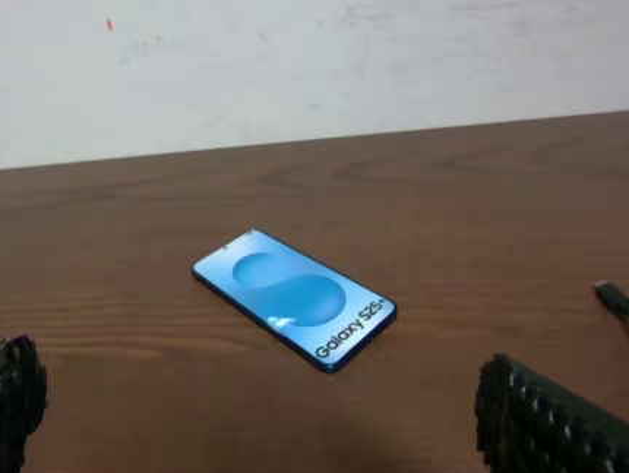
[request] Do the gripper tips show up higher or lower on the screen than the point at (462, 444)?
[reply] higher
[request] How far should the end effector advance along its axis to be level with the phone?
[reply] 20.2 centimeters
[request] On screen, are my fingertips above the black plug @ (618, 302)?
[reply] no
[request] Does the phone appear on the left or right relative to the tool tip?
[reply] right
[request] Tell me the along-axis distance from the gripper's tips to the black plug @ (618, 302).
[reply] 18.5 centimeters
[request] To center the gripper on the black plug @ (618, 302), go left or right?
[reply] right
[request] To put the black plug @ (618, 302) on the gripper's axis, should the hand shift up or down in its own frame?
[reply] down
